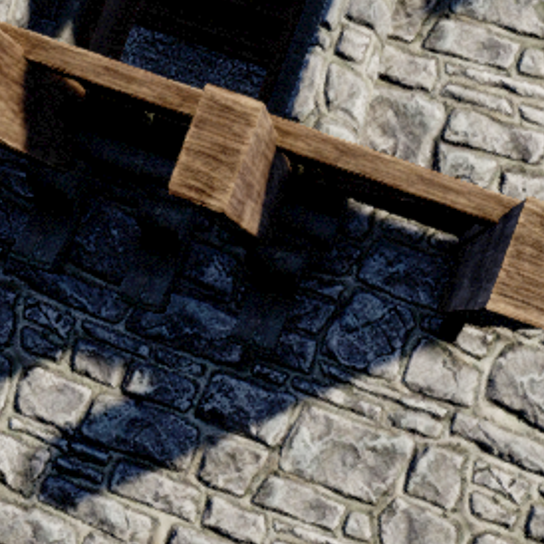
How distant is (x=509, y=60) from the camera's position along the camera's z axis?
458 cm

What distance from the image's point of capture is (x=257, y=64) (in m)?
18.9

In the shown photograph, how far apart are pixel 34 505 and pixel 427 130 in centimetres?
404

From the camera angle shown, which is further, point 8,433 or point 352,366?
point 8,433

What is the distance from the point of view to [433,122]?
4.62 metres

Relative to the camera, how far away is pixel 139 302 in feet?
15.0

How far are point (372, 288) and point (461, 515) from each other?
1747 mm

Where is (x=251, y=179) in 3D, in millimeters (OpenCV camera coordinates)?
(-95, -444, 3198)

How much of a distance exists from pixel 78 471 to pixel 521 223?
3683mm

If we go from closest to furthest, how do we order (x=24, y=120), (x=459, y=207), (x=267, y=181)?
1. (x=459, y=207)
2. (x=267, y=181)
3. (x=24, y=120)

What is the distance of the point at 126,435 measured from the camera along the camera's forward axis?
475 cm

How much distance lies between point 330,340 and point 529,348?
1416 mm

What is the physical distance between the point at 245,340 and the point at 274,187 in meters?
1.17

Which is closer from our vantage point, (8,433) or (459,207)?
(459,207)

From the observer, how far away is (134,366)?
15.7 ft

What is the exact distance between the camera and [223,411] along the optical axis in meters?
4.66

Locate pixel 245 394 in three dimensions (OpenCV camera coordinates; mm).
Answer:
(-189, 915, 4647)

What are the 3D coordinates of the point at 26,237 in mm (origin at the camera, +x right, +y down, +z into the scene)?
(-1766, -231, 4755)

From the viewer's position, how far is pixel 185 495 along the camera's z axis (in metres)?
4.65

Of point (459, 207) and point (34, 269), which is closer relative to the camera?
point (459, 207)

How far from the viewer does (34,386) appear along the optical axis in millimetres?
4868

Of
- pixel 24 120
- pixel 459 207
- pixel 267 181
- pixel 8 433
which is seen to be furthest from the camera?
pixel 8 433

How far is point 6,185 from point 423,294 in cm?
325
